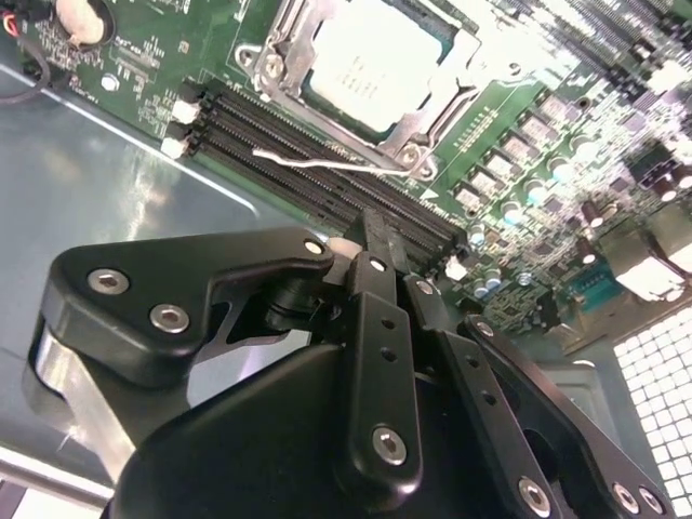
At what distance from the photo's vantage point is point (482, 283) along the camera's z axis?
0.778 feet

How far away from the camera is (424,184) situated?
209mm

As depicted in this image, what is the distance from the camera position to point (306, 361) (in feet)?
0.265

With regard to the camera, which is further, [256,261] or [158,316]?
[256,261]

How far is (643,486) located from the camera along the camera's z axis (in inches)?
3.28

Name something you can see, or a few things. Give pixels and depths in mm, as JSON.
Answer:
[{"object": "metal-framed socket", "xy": [283, 44], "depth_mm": 171}]

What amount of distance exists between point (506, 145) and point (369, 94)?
0.062 metres

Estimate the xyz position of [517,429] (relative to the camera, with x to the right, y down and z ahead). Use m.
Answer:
(0.032, 0.032, 0.079)

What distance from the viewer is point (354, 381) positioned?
72mm

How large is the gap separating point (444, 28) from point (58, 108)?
17.7 cm

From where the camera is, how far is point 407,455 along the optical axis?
6.2 centimetres

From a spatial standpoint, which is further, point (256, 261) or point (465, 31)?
point (465, 31)

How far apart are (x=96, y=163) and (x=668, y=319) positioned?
26.5 centimetres

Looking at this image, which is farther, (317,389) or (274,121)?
(274,121)

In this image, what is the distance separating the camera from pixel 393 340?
8.6cm

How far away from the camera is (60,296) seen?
0.065 metres

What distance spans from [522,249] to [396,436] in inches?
7.24

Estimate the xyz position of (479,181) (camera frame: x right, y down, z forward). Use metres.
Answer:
(0.062, -0.035, 0.196)
